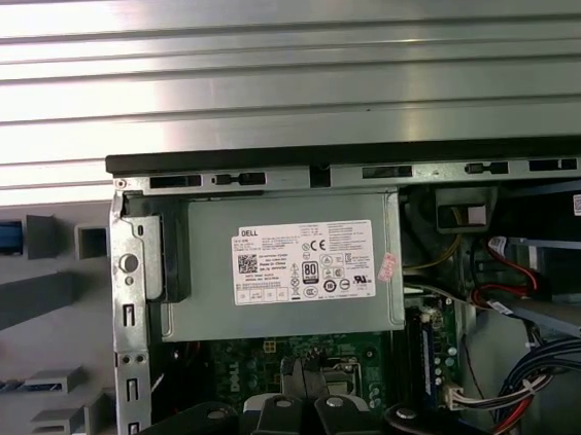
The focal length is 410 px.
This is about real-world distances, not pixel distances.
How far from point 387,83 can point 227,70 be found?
6.03 inches

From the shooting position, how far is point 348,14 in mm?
389

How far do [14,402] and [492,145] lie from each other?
0.431 m

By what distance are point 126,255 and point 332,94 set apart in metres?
0.259

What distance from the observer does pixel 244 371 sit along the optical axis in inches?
14.02

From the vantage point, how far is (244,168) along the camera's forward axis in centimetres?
21.2

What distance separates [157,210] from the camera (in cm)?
21.0

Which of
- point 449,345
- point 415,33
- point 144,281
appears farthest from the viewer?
point 415,33

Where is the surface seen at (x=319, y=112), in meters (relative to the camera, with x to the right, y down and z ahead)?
(0.028, -0.099, 0.386)

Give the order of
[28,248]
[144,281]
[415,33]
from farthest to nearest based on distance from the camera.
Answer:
[415,33] → [28,248] → [144,281]

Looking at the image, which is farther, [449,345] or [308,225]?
[449,345]

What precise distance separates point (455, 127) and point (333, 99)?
0.120m

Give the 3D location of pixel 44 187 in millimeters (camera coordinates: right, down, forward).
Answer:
(-229, -28, 370)

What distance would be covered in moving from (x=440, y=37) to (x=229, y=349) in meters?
0.353

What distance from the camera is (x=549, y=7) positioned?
0.398 metres

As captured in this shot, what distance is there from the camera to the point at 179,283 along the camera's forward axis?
213mm

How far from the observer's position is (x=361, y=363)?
36.3cm

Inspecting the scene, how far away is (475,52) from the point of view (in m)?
0.394

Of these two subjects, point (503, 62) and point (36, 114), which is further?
point (503, 62)

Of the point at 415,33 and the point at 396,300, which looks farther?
the point at 415,33

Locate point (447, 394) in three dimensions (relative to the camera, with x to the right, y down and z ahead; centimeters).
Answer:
(13.3, 15.0, 34.6)

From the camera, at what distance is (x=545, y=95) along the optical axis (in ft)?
1.300

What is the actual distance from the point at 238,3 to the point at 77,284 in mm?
302
